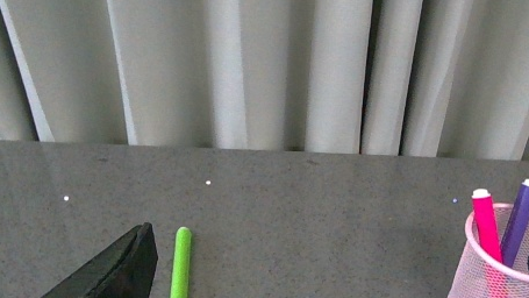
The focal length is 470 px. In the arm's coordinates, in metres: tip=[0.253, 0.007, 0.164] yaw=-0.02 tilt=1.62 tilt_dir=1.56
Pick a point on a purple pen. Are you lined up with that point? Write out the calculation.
Purple pen: at (527, 194)
Going straight down, the gripper lands: below the picture
Offset right in the picture ≈ 0.186 m
Offset up in the picture ≈ 0.242 m
Picture right, in the arm's axes = (cos(yaw), sin(yaw)) = (cos(-0.02), sin(-0.02)) = (1.000, -0.020)
Picture up, in the arm's axes = (-sin(yaw), cos(yaw)) = (0.020, 1.000)
Move = offset right × picture right + offset up × picture up = 0.186 × (1.000, -0.020) + 0.242 × (0.020, 1.000) = (0.191, 0.238) m
Goal = tip + move = (0.253, 0.007) + (0.191, 0.238) = (0.444, 0.245) m
Distance to move = √(0.191² + 0.238²) = 0.305 m
Lined up (within 0.02 m)? 0.305 ≥ 0.02, so no
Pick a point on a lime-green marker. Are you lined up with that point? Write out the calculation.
Lime-green marker: at (181, 262)
Going straight down, the gripper lands: below the picture
Offset right in the picture ≈ -0.113 m
Offset up in the picture ≈ 0.269 m
Picture right, in the arm's axes = (cos(yaw), sin(yaw)) = (cos(-0.02), sin(-0.02)) = (1.000, -0.020)
Picture up, in the arm's axes = (-sin(yaw), cos(yaw)) = (0.020, 1.000)
Move = offset right × picture right + offset up × picture up = -0.113 × (1.000, -0.020) + 0.269 × (0.020, 1.000) = (-0.108, 0.271) m
Goal = tip + move = (0.253, 0.007) + (-0.108, 0.271) = (0.145, 0.278) m
Distance to move = √((-0.108)² + 0.271²) = 0.292 m
Lined up (within 0.02 m)? 0.292 ≥ 0.02, so no
